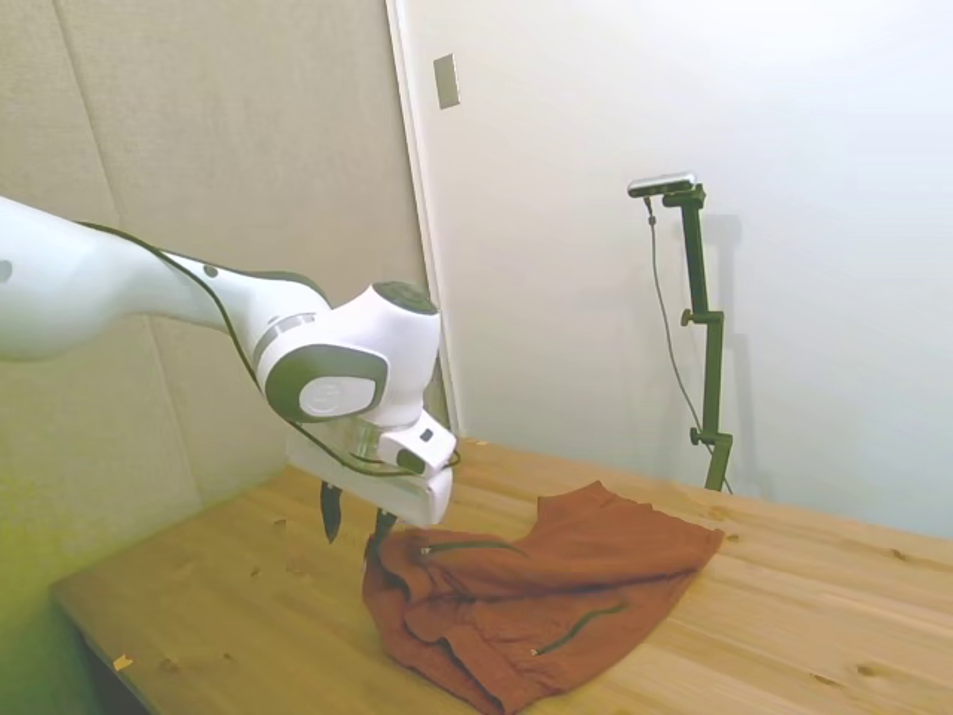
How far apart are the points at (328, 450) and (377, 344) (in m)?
0.184
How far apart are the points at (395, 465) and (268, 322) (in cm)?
19.6
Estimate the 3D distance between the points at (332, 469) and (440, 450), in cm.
13.7
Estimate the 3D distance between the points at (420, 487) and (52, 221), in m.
0.401
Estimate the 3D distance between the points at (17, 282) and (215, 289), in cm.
19.2
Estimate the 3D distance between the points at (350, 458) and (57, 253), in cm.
35.1
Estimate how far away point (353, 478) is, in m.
0.655
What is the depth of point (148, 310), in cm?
51.6
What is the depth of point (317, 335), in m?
0.508
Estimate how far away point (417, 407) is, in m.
0.603
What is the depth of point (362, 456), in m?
0.621
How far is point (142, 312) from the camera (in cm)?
51.4
